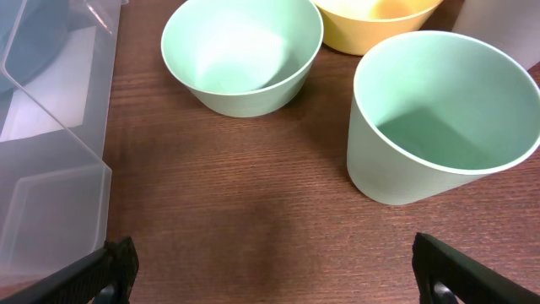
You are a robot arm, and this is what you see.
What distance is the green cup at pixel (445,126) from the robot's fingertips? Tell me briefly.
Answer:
About 13.9 centimeters straight-line.
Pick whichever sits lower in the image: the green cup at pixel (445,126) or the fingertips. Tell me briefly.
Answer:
The fingertips are lower in the image.
